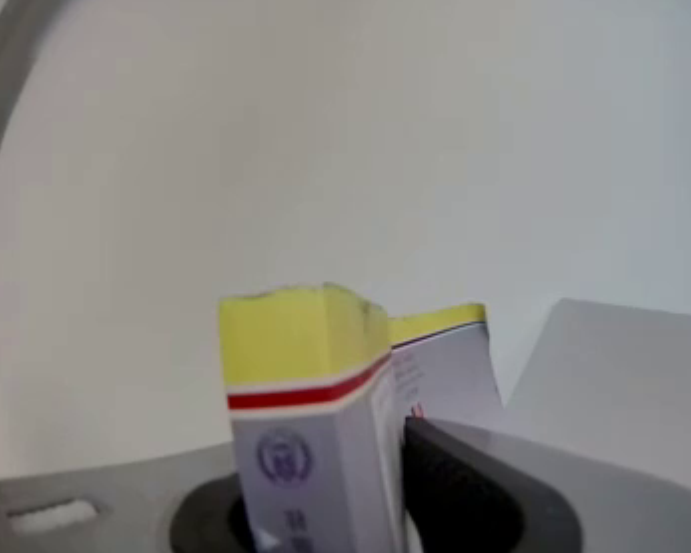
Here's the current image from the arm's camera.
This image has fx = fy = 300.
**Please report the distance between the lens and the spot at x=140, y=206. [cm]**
Close to 60.9 cm.

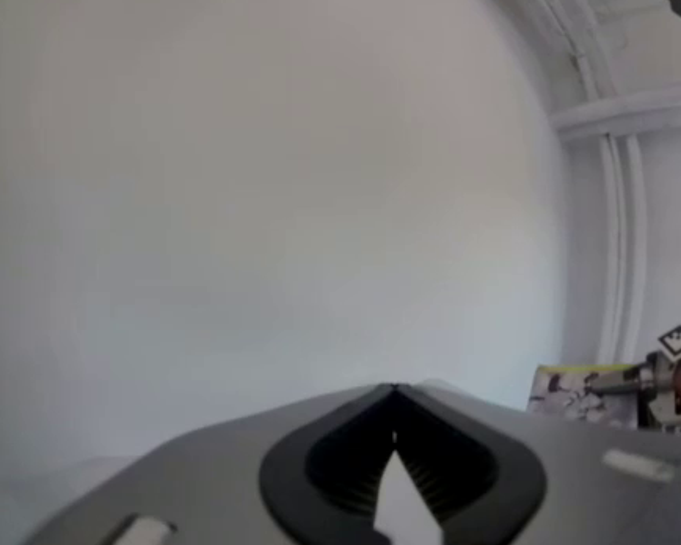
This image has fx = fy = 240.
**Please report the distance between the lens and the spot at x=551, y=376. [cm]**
Close to 30.9 cm.

